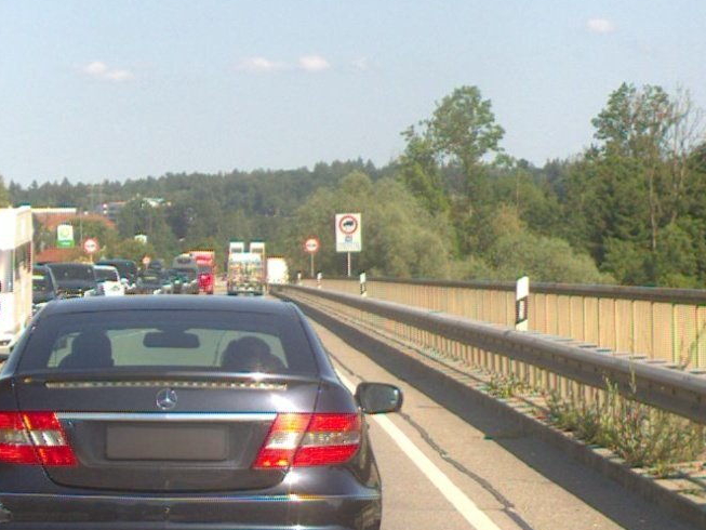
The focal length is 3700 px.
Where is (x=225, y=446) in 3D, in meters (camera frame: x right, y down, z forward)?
(-0.47, 0.66, 13.68)

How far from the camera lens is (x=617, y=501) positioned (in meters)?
25.1

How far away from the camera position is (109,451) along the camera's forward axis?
538 inches

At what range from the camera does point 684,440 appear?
2484 centimetres

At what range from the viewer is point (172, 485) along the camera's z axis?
1372 cm

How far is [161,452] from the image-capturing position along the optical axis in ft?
45.0

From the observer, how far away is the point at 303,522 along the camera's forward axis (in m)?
13.7

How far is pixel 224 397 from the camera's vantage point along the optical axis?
13.8m

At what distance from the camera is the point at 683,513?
74.8 ft

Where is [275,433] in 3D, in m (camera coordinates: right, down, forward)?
(-0.29, 0.62, 13.71)

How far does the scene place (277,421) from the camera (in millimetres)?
13693
